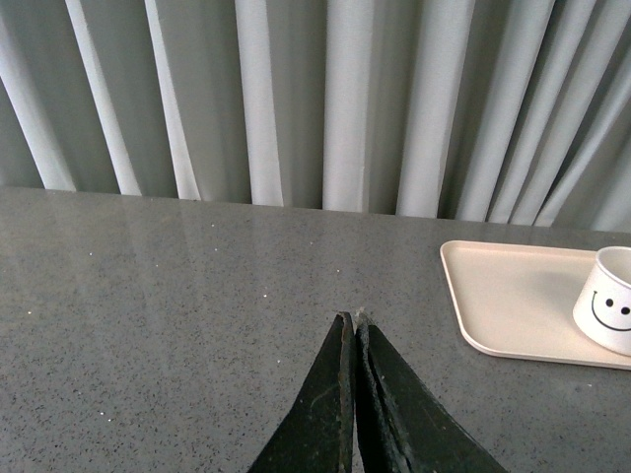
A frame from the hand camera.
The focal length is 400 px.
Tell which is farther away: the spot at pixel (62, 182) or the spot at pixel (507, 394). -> the spot at pixel (62, 182)
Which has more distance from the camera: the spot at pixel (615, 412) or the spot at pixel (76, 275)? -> the spot at pixel (76, 275)
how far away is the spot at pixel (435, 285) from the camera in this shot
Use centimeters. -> 51.5cm
